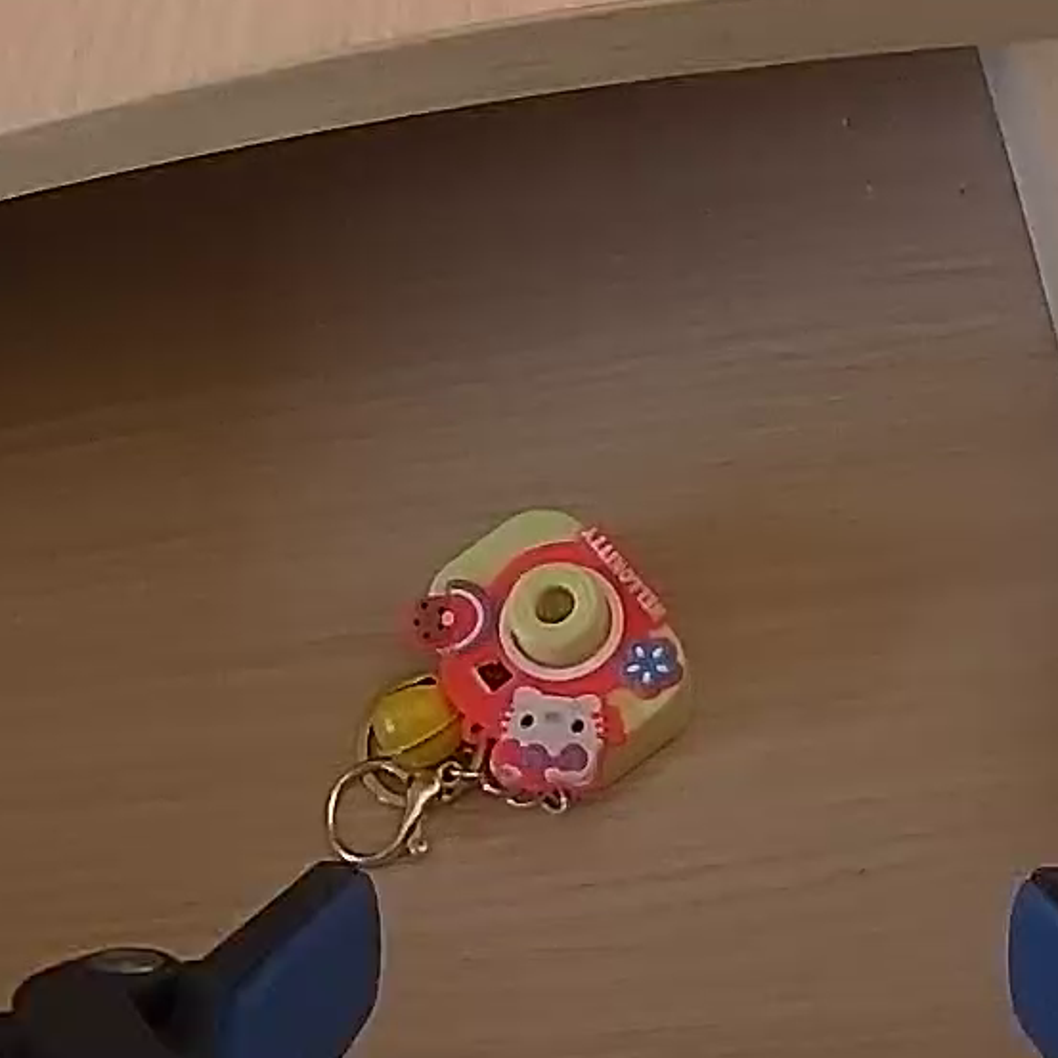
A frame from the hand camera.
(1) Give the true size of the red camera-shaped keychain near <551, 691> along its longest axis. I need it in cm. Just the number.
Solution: 8.2
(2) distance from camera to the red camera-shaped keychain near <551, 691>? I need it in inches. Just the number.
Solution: 10.6
